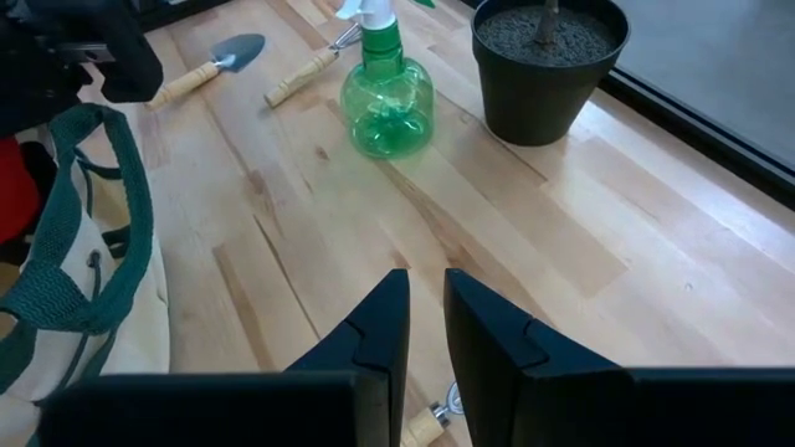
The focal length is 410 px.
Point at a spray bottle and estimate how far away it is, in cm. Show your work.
Location: (388, 91)
Endpoints: (345, 79), (430, 79)
Size in the image = 430 - 345 = 85 px
Actual size ≈ 7.5 cm
Depth = focal length * actual size / size in the image = 410 * 7.5 / 85 = 36.2 cm
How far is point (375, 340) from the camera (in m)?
0.067
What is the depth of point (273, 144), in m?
0.408
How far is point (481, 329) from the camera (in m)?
0.076
